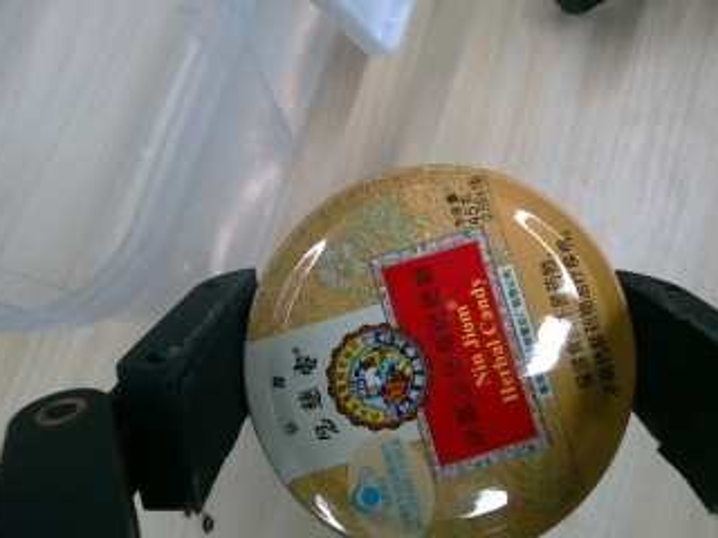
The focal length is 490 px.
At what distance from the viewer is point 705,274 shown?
209mm

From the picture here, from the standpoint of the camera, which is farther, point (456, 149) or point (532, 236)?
point (456, 149)

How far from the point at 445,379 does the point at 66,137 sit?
0.787 feet

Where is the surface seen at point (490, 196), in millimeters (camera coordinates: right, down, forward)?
(22, -12, 81)

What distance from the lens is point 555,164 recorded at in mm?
224

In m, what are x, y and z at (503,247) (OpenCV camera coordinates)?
(0.024, -0.004, 0.080)

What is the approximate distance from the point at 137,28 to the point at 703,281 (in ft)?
0.978

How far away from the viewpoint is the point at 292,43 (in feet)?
0.802

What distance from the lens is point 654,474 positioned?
0.645ft

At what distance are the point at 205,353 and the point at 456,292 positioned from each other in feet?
0.133

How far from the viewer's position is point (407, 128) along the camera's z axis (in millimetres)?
232

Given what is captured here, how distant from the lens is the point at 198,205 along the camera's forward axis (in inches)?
9.15

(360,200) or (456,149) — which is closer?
(360,200)

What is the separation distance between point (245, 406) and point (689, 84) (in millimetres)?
255

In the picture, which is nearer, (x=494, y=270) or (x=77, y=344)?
(x=494, y=270)

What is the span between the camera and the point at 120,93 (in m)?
0.246

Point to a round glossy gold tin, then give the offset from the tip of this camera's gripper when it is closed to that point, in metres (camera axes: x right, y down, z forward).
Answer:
[438,357], offset (-0.004, 0.007, -0.033)

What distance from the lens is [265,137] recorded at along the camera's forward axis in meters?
0.236
